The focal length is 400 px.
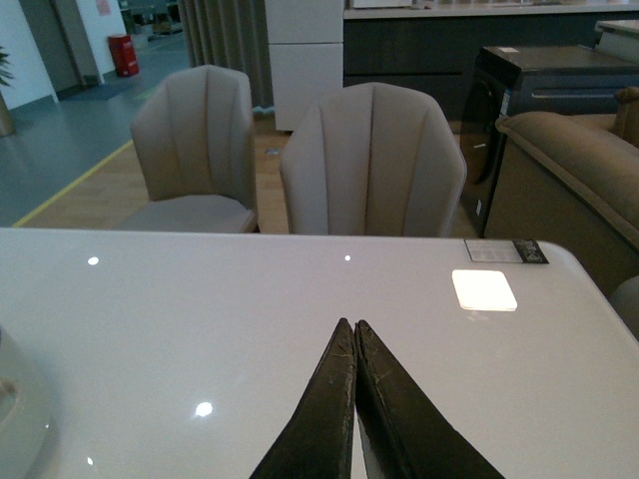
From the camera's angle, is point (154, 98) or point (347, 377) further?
point (154, 98)

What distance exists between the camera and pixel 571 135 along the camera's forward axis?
4.194 ft

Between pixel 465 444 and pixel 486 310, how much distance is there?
0.604 meters

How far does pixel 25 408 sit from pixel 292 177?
2.502ft

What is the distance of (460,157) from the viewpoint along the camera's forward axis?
3.331 ft

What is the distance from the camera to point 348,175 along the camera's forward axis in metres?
1.110

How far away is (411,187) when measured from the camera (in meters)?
1.098

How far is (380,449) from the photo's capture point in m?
0.072

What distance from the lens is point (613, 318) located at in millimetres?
598

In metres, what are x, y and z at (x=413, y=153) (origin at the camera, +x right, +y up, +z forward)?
(0.251, 0.244, 1.061)

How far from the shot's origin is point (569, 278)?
67.8 cm

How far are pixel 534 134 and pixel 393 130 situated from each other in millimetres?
703

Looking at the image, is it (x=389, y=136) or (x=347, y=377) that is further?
(x=389, y=136)

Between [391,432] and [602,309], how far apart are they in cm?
69.9

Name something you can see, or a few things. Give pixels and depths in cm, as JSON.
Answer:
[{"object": "label", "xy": [506, 251], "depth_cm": 74.7}]

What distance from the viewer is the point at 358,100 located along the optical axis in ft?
3.463

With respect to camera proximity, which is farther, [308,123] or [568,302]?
[308,123]

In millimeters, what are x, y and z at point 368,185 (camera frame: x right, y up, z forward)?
(141, 170, 1144)
